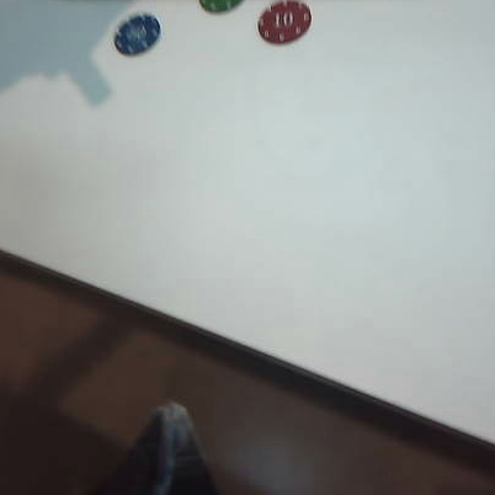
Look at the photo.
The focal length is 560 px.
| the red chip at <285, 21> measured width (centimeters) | 3.7 |
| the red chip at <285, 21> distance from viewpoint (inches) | 15.8 |
